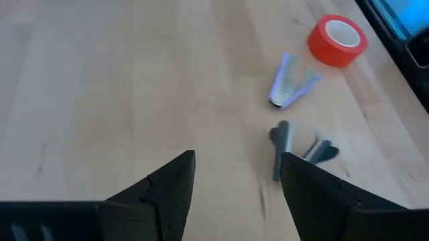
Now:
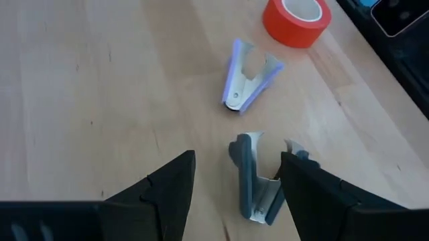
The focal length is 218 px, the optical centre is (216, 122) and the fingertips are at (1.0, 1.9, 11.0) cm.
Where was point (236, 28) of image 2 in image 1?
[286, 45]
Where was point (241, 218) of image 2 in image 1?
[273, 182]
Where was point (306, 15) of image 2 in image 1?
[345, 41]
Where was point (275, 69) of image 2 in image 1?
[314, 80]
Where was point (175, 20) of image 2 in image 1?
[239, 33]
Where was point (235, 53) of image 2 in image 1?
[283, 63]
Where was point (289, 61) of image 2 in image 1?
[325, 76]
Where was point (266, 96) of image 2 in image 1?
[304, 99]
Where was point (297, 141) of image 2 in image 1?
[324, 133]
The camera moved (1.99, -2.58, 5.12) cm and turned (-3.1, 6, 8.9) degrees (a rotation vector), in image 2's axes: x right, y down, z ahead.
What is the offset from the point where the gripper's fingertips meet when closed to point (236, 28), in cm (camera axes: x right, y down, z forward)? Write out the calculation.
Match in image 1: (286, 45)
Lens distortion: small
Without the rotation = (286, 45) rotated by (3.1, -6, -8.9) degrees = (249, 25)
Shift in x = 249 - 236 = 13 px
Pixels from centre = 249 - 216 = 33 px
Depth = (focal length * move right - pixels from centre * move ahead) / shift = (218 * 1.99 - 33 * 5.12) / 13 = (433.82 - 168.96) / 13 = 264.86 / 13 = 20.4 cm
Right of the camera = (x - centre x) * depth / focal length = (236 - 216) * 20.4 / 218 = 1.9 cm
Down from the camera = (y - centre y) * depth / focal length = (28 - 122) * 20.4 / 218 = -8.8 cm
Offset = (right, down, depth) - fingertips = (1.9, -8.8, 20.4) - (1.0, 1.9, 11.0) = (0.9, -10.7, 9.4) cm
Would closing now pinch that exact spot? no
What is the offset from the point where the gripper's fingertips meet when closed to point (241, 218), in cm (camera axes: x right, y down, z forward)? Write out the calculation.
Match in image 1: (273, 182)
Lens distortion: small
Without the rotation = (273, 182) rotated by (3.1, -6, -8.9) degrees = (256, 161)
Shift in y = 161 - 218 = -57 px
Pixels from centre = 161 - 122 = 39 px
Depth = (focal length * move down - pixels from centre * move ahead) / shift = (218 * (-2.58) - 39 * 5.12) / (-57) = (-562.44 - 199.68) / (-57) = -762.12 / (-57) = 13.4 cm
Right of the camera = (x - centre x) * depth / focal length = (241 - 216) * 13.4 / 218 = 1.5 cm
Down from the camera = (y - centre y) * depth / focal length = (218 - 122) * 13.4 / 218 = 5.9 cm
Offset = (right, down, depth) - fingertips = (1.5, 5.9, 13.4) - (1.0, 1.9, 11.0) = (0.5, 4.0, 2.4) cm
Would closing now pinch that exact spot? no
